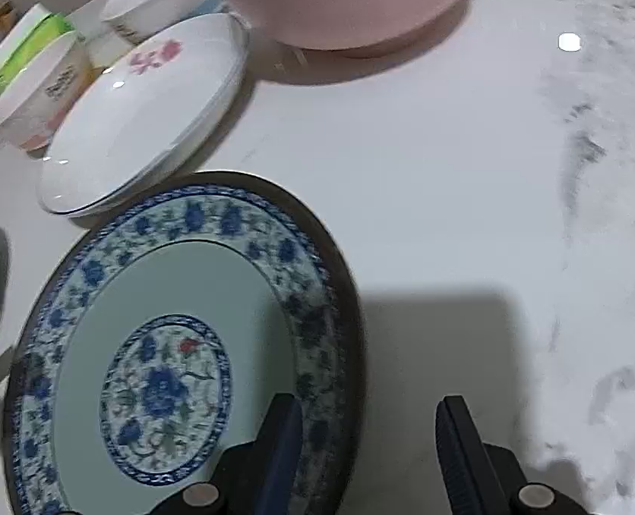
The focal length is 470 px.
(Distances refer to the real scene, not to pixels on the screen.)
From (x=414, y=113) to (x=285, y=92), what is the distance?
84mm

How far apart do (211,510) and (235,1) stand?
20.6cm

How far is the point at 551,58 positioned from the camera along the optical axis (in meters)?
0.19

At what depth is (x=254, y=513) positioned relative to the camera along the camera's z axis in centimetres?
7.4

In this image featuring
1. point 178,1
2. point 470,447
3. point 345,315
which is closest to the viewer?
point 470,447

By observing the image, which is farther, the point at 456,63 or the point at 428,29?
the point at 428,29

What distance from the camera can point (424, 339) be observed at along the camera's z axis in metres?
0.15

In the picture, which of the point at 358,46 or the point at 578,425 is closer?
the point at 578,425

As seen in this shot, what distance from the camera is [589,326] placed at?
0.425 ft

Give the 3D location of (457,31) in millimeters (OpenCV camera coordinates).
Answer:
(74, -126, 227)

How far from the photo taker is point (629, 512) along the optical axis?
0.10 meters

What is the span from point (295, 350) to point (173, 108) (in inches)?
8.45

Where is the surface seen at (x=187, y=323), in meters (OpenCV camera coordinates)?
(-0.054, 0.027, 0.189)

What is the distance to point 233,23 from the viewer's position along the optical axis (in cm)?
26.9

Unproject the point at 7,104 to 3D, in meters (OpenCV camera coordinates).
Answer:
(-0.301, -0.149, 0.360)

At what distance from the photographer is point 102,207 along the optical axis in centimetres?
23.4

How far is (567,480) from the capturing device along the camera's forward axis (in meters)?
0.11

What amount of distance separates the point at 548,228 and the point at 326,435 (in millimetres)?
104

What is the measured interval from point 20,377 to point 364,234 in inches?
7.52

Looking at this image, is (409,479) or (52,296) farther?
(52,296)

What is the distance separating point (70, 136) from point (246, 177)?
20.2 centimetres

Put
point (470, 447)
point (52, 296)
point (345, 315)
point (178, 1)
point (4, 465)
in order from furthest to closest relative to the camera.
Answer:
point (178, 1) → point (52, 296) → point (4, 465) → point (345, 315) → point (470, 447)

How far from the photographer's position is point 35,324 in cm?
21.6
